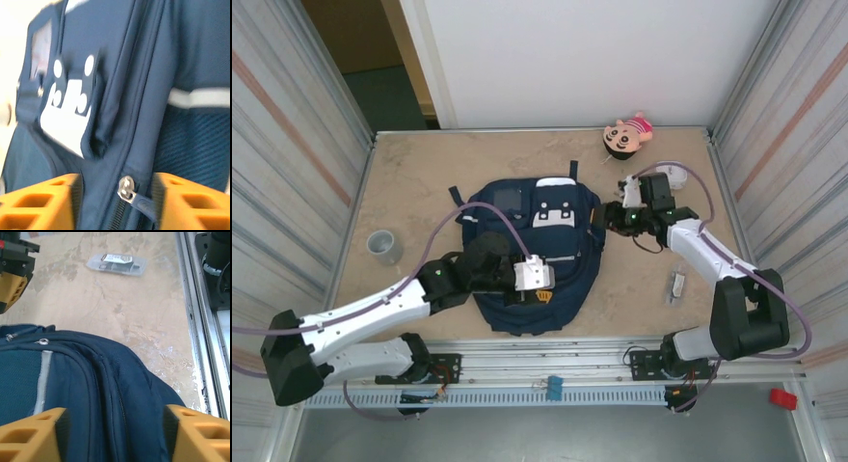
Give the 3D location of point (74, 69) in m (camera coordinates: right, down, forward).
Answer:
(-0.043, -0.048, 0.200)

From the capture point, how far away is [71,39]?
0.210m

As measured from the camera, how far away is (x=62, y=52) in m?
0.224

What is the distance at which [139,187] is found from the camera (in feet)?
0.412

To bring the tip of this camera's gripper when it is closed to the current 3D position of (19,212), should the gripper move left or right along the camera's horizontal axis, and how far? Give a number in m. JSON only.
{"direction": "left", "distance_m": 0.031}

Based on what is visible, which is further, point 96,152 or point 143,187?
point 96,152

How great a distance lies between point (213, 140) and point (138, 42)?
0.090m

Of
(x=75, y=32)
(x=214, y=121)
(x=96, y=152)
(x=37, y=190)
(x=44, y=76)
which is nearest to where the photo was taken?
(x=37, y=190)

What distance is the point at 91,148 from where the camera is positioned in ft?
0.510

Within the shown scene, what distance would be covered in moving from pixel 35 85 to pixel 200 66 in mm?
257

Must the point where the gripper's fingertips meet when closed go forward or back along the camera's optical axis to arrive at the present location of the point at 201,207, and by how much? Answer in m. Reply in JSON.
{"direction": "back", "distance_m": 0.022}

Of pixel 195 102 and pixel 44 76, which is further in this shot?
pixel 44 76

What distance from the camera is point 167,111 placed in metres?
0.141

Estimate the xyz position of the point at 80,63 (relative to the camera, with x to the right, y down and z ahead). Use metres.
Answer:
(-0.035, -0.052, 0.191)

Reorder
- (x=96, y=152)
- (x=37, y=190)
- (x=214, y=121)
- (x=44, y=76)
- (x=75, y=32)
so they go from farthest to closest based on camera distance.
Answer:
(x=44, y=76)
(x=75, y=32)
(x=96, y=152)
(x=214, y=121)
(x=37, y=190)

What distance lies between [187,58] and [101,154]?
0.329 feet

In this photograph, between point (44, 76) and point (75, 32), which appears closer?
point (75, 32)

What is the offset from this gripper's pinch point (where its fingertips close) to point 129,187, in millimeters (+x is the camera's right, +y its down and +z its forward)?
(8, 14, 30)

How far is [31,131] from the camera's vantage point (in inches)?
10.56

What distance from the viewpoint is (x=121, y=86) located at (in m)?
0.145

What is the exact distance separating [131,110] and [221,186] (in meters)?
0.079

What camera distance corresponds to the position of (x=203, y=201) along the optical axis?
70 mm

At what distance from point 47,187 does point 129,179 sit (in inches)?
2.51

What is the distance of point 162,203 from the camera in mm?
75

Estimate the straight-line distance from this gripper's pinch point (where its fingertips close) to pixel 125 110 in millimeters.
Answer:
63

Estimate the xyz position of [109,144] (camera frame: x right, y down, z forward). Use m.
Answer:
(-0.004, 0.024, 0.153)

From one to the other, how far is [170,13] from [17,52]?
0.530m
